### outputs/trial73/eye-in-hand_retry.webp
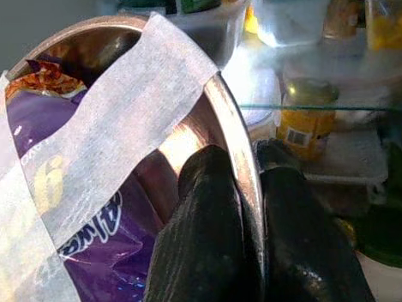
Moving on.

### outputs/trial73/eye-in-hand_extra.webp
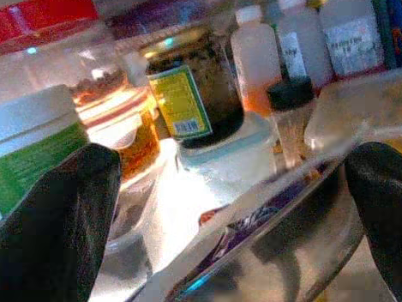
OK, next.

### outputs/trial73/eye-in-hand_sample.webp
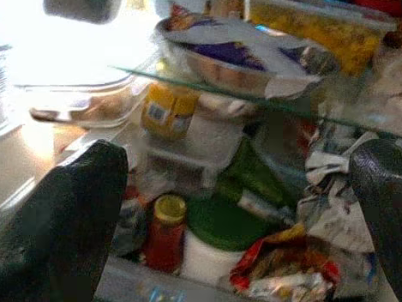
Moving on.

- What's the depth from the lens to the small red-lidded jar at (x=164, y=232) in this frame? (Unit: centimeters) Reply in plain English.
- Measured from the camera, the small red-lidded jar at (x=164, y=232) is 40.2 cm away.
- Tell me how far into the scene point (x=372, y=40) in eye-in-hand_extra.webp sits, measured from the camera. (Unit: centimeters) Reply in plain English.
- The camera's distance to point (x=372, y=40) in eye-in-hand_extra.webp comes out to 27.4 cm.
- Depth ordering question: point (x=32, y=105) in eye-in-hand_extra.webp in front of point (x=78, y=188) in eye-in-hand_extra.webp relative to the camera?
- No.
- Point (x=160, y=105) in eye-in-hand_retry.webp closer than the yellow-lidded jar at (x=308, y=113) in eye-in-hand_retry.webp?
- Yes.
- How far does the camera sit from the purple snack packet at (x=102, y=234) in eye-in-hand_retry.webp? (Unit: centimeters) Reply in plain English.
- Seen from the camera, the purple snack packet at (x=102, y=234) in eye-in-hand_retry.webp lies at a depth of 10.3 cm.
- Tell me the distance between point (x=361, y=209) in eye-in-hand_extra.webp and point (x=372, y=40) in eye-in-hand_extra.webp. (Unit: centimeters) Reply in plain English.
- Measured point to point, point (x=361, y=209) in eye-in-hand_extra.webp and point (x=372, y=40) in eye-in-hand_extra.webp are 23.6 cm apart.
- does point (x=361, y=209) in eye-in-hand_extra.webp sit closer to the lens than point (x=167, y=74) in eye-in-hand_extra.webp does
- Yes.
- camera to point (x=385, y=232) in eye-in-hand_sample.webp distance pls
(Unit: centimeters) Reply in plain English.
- The camera sees point (x=385, y=232) in eye-in-hand_sample.webp at a depth of 8.2 cm.
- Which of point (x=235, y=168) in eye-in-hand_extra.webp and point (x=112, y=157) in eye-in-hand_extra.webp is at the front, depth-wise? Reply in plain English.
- Comparing point (x=235, y=168) in eye-in-hand_extra.webp with point (x=112, y=157) in eye-in-hand_extra.webp, the nearer to the camera is point (x=112, y=157) in eye-in-hand_extra.webp.
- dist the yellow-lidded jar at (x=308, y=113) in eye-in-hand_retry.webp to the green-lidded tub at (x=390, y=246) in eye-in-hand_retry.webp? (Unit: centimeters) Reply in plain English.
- From the yellow-lidded jar at (x=308, y=113) in eye-in-hand_retry.webp to the green-lidded tub at (x=390, y=246) in eye-in-hand_retry.webp it is 16.6 cm.
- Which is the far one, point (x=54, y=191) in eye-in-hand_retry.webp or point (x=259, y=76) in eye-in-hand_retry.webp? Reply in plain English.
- Looking at point (x=54, y=191) in eye-in-hand_retry.webp and point (x=259, y=76) in eye-in-hand_retry.webp, the one further back is point (x=259, y=76) in eye-in-hand_retry.webp.
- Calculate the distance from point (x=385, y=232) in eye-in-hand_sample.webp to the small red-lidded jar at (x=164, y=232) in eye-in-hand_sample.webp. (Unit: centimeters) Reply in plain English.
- The Euclidean distance from point (x=385, y=232) in eye-in-hand_sample.webp to the small red-lidded jar at (x=164, y=232) in eye-in-hand_sample.webp measures 34.0 cm.
